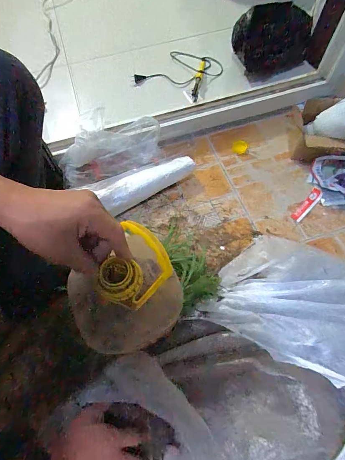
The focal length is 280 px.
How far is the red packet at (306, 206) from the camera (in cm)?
72.1
